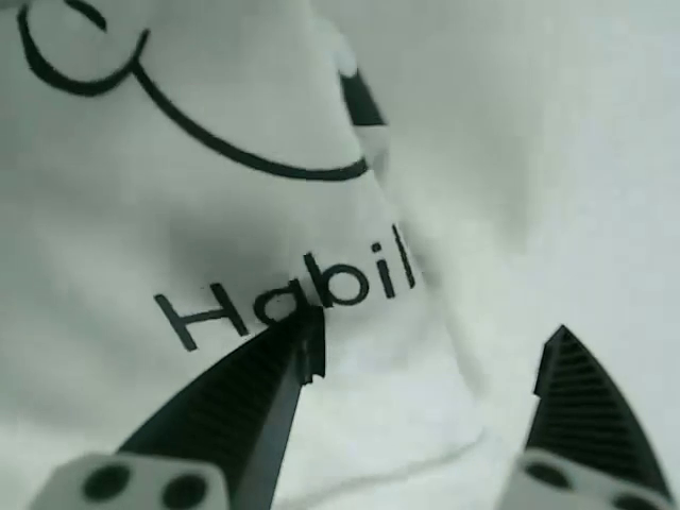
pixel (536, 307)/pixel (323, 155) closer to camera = pixel (323, 155)
